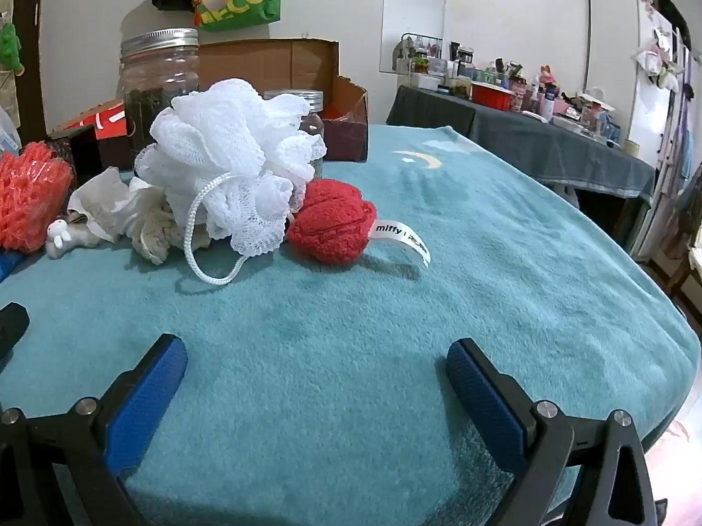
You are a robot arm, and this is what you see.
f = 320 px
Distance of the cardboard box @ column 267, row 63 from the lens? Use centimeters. The cardboard box @ column 267, row 63 sits about 45.8 centimeters away.
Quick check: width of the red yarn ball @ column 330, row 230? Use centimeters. About 3.6 centimeters, judging by the image.
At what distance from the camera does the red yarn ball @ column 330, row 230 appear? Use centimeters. Roughly 14.8 centimeters from the viewpoint.
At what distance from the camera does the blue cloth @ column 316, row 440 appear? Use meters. The depth is 0.083 meters.
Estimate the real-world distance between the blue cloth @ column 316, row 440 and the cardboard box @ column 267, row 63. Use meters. roughly 0.531 meters
